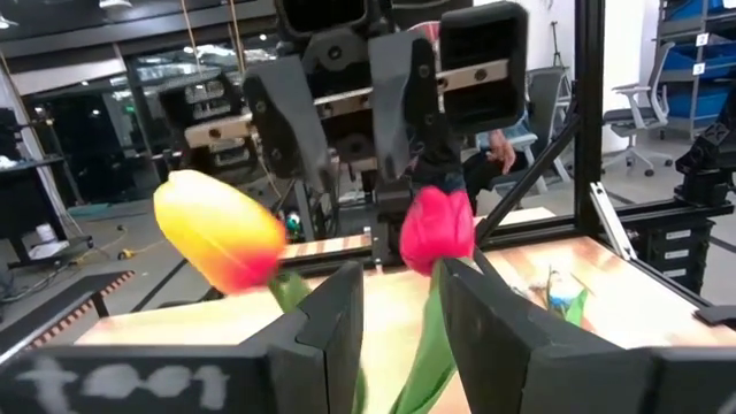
Does the red tulip near (438, 229) lie closer than 3 cm to the tips of the claw? (Y/N)
N

